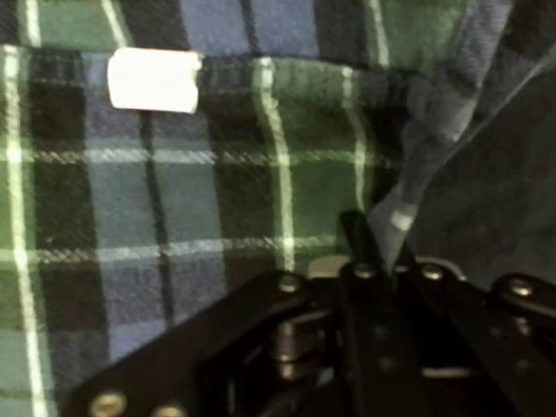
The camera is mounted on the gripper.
[request] For my depth test, please say which of the spot at pixel (317, 130) and the spot at pixel (549, 303) is the farther object.
(A) the spot at pixel (317, 130)
(B) the spot at pixel (549, 303)
[reply] A
[request] Please tell me the depth of the spot at pixel (390, 258) as seen from the camera.
(A) 54.0 cm
(B) 105.9 cm
(C) 27.5 cm
(D) 14.0 cm
[reply] D
[request] Do you think the spot at pixel (502, 120) or the white tag located at (155, 81) is closer to the camera?
(A) the spot at pixel (502, 120)
(B) the white tag located at (155, 81)
[reply] B
[request] I need to know which is nearer the camera, the spot at pixel (310, 198) or the spot at pixel (366, 346).
(A) the spot at pixel (310, 198)
(B) the spot at pixel (366, 346)
[reply] B
[request] Let me know the depth of the spot at pixel (152, 89).
(A) 32.4 cm
(B) 15.4 cm
[reply] B
[request] Tell me how far it is between the spot at pixel (310, 198) and the white tag located at (155, 81).
(A) 17.0 cm
(B) 9.9 cm
(C) 5.8 cm
[reply] C
